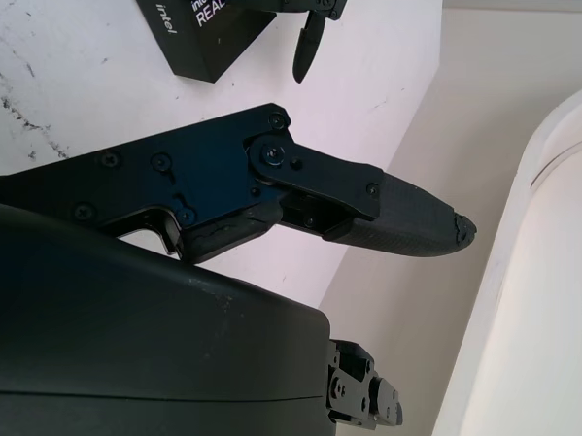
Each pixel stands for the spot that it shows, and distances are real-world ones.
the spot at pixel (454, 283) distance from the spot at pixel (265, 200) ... 1085 mm.
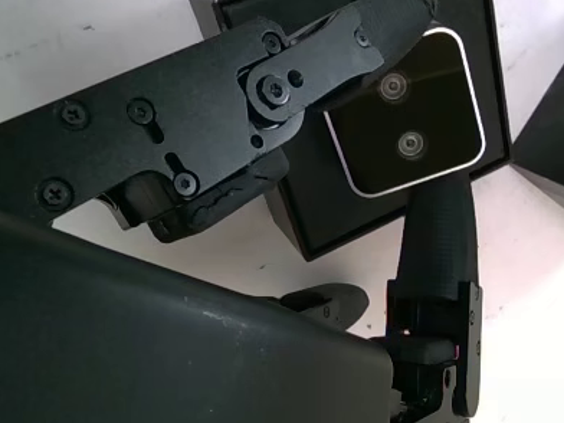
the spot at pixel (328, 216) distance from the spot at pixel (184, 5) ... 82 mm.
